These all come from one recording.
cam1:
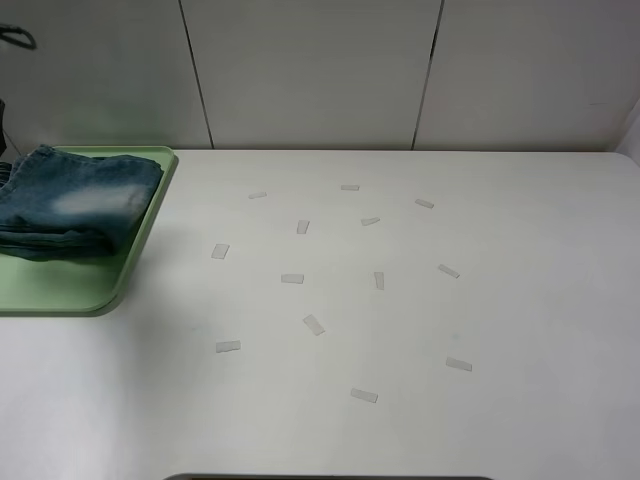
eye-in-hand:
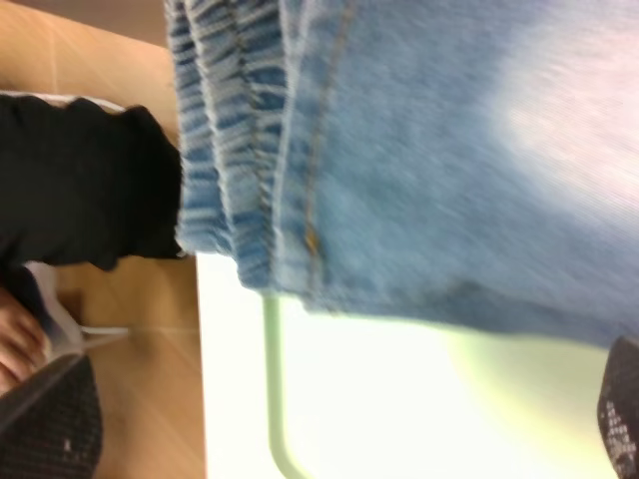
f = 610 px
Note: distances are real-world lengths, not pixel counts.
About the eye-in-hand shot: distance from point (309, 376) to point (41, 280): 97.4 cm
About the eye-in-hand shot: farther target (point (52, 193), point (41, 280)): point (41, 280)
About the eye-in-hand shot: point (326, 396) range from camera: 31.4 cm
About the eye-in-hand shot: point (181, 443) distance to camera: 124.2 cm
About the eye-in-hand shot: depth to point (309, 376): 31.5 cm
